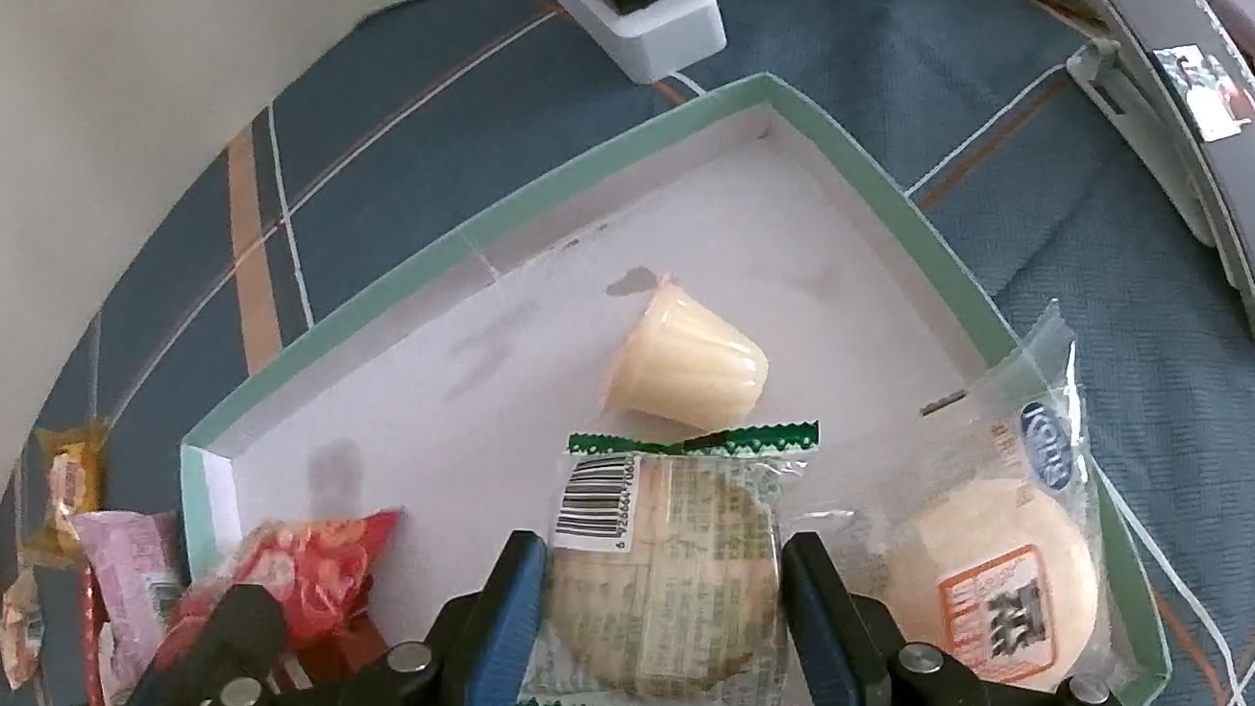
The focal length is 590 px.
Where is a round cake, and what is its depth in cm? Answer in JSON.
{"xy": [666, 577], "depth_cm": 10.7}
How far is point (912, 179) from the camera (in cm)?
19.5
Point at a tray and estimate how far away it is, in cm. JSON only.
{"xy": [858, 192], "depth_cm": 18.1}
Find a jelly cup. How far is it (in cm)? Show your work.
Position in the image: (685, 365)
Endpoints: (629, 337), (753, 407)
Size in pixels = √((753 - 629)² + (407 - 337)²) = 142 px
True size ≈ 3.9 cm
Depth = focal length · true size / size in pixels = 590 · 3.9 / 142 = 16.2 cm
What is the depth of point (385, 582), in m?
0.191
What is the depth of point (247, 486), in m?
0.222
